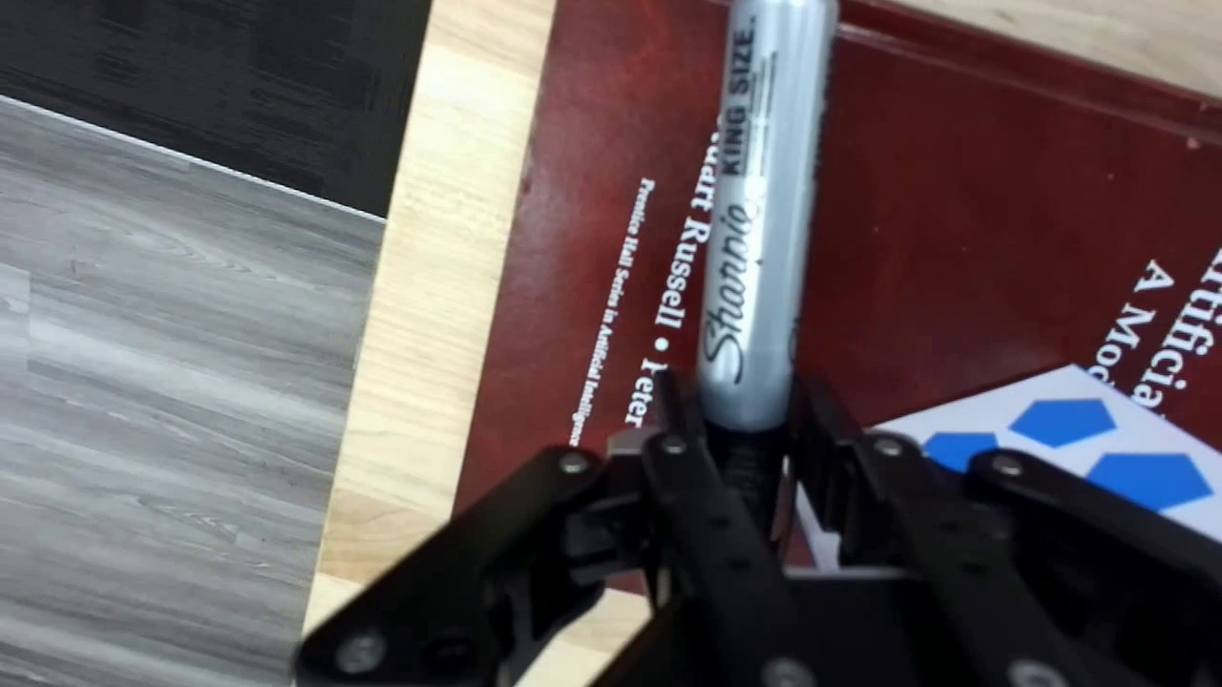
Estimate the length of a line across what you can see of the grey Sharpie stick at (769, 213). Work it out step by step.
True size ≈ 1.9 cm
Opposite edges: (714, 207), (810, 219)
Apparent size = √((810 − 714)² + (219 − 207)²) = 97 px
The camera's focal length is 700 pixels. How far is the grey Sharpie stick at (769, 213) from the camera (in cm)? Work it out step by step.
Distance from the camera = focal length × true size / apparent size = 700 × 1.9 / 97 = 13.7 cm
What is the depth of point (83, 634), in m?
1.439
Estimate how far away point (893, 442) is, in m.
0.129
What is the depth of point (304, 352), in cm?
118.8
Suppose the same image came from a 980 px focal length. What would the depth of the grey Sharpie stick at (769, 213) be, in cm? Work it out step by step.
Distance from the camera = focal length × true size / apparent size = 980 × 1.9 / 97 = 19.2 cm
